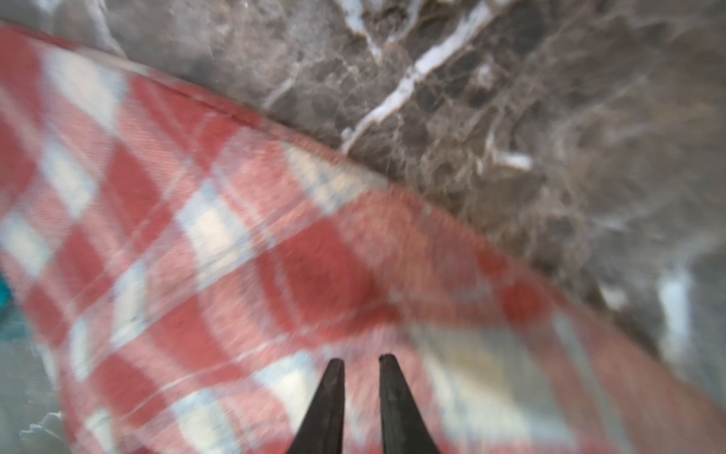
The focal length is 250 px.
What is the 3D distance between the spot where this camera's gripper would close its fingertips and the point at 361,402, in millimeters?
30

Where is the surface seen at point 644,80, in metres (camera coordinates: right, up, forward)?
(0.073, 0.035, 0.065)

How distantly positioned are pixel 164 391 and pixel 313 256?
0.151 m

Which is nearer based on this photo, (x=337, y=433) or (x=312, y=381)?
(x=337, y=433)

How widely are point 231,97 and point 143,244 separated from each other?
96 mm

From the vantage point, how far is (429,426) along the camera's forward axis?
0.102m

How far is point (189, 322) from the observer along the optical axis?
0.432 feet

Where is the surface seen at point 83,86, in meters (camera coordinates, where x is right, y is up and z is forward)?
(-0.132, 0.062, 0.120)

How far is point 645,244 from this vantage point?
72 millimetres

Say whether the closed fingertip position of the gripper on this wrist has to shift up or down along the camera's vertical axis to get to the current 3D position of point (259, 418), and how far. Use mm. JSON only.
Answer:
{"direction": "down", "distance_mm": 55}

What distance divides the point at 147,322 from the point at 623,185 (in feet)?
0.716

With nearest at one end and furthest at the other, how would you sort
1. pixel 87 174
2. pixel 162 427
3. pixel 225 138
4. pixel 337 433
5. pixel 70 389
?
1. pixel 337 433
2. pixel 225 138
3. pixel 87 174
4. pixel 162 427
5. pixel 70 389

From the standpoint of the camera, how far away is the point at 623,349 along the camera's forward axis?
7.7 cm

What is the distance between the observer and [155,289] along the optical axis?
0.463ft

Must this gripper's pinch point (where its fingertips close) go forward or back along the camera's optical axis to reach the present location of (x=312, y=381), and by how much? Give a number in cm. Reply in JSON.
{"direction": "forward", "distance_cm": 2.7}

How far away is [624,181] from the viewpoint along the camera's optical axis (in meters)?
0.071

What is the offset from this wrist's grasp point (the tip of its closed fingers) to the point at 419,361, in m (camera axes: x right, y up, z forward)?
(0.022, 0.002, 0.002)

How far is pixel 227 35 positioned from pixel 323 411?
137mm

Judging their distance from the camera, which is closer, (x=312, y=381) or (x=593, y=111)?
(x=593, y=111)

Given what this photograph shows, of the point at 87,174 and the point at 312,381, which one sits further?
the point at 87,174

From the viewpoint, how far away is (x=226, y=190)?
0.370ft

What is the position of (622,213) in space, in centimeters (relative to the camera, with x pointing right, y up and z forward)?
(7.5, 0.3, 7.3)

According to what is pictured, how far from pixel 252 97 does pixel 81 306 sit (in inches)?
8.09

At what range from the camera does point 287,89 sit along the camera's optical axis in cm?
10.3

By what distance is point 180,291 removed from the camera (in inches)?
5.23

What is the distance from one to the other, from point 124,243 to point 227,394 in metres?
0.104

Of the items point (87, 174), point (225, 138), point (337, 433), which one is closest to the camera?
point (337, 433)
